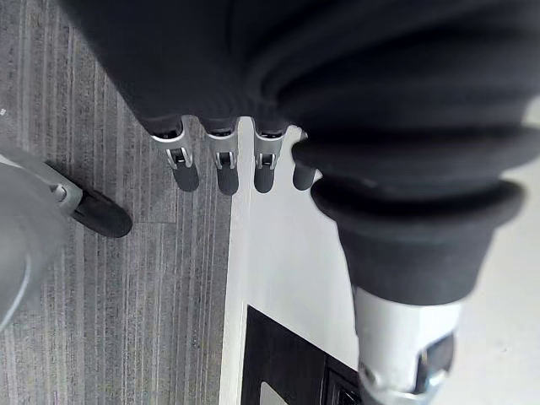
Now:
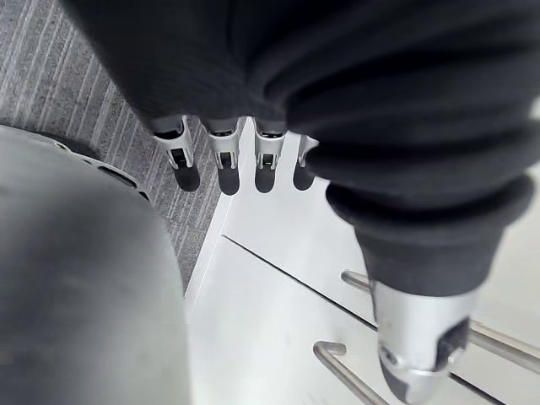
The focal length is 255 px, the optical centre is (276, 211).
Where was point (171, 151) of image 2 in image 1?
on the gripper
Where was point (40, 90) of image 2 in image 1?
[61, 38]
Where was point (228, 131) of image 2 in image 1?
on the gripper
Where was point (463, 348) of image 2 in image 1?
on the gripper
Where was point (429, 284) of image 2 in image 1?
on the gripper
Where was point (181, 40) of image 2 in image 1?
on the gripper
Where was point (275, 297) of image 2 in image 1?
hidden
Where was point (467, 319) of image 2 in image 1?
on the gripper
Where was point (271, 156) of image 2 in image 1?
on the gripper
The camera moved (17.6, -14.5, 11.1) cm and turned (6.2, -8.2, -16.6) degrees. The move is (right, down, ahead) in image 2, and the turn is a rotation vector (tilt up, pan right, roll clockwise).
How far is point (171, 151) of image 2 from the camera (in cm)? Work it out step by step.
In image 1: it moves with the camera, so can't triangulate
Depth by eye ≈ 14.9 cm
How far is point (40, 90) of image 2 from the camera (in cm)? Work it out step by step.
In image 1: (61, 38)
Lens distortion: small
Corrected for the turn = (61, 38) rotated by (-6.2, 8.2, 16.6) degrees = (172, 47)
Disparity in x = 172 − 40 = 132 px
Pixels from centre = 172 − 276 = -104 px
Depth = (focal length × move right − pixels from centre × move ahead) / disparity = (255 × 17.6 − (-104) × 11.1) / 132 = (4488 − (-1154.4)) / 132 = 5642.4 / 132 = 42.7 cm
